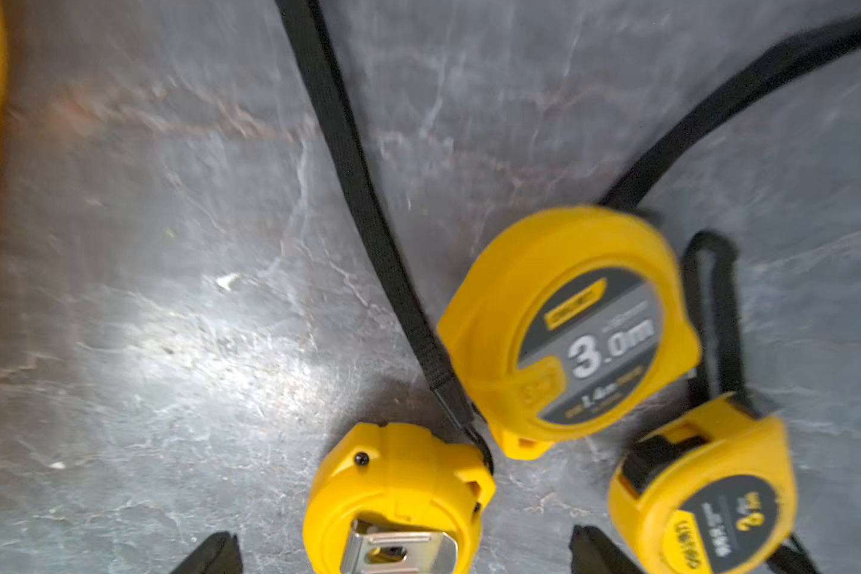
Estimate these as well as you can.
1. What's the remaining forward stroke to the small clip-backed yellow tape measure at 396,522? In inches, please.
roughly 0.9 inches
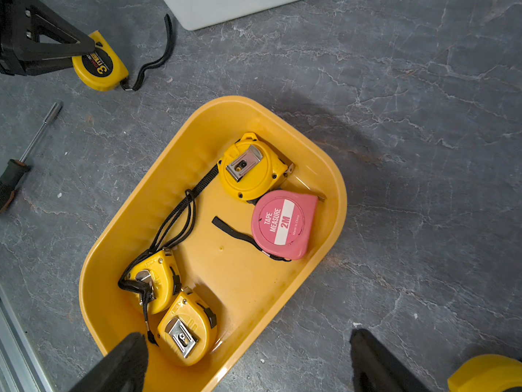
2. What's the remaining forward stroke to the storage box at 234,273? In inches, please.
roughly 5.5 inches
